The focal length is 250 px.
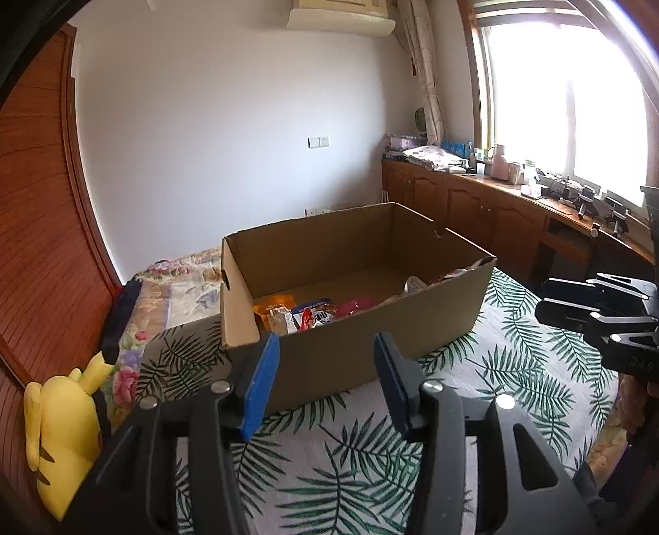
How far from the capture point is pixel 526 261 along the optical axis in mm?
1085

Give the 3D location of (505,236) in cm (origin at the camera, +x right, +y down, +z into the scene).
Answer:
(103.5, -21.2, 118.9)

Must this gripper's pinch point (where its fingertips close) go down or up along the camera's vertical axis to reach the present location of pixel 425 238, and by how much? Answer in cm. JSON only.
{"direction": "up", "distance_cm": 9.2}

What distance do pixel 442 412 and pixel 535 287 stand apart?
1.613m

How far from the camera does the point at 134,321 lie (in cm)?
66.5

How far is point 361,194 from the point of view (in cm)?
227.2

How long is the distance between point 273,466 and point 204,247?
6.760 ft

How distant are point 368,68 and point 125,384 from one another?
2.563 meters

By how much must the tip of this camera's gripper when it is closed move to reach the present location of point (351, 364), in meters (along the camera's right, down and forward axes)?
(0.025, 0.057, 0.111)

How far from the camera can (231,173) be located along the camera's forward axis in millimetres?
1755

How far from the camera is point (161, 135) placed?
1367mm

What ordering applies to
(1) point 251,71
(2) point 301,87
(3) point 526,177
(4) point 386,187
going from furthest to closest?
(4) point 386,187 → (2) point 301,87 → (1) point 251,71 → (3) point 526,177

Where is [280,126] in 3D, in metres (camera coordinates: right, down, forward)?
(-0.366, -1.143, 1.707)

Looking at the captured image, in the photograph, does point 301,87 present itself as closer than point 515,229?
No

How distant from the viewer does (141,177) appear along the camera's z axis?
1451 millimetres

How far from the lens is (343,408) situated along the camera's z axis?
25.2 cm

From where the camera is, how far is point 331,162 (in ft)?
6.596

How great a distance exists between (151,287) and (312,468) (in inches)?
41.04

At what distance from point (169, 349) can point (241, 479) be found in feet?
0.801

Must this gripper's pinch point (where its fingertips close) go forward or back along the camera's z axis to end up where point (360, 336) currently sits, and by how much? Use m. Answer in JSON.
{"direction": "forward", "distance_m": 0.091}

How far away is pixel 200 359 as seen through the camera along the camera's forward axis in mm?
319

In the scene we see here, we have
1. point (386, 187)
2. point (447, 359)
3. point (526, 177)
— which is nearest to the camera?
point (447, 359)

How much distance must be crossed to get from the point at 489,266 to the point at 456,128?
6.555 ft

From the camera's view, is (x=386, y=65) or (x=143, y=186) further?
(x=386, y=65)

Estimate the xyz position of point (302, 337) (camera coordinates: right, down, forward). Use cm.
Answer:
(-2.0, 5.1, 19.5)

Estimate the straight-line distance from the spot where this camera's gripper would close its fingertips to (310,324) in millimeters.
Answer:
215

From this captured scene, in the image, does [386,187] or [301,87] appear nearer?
[301,87]
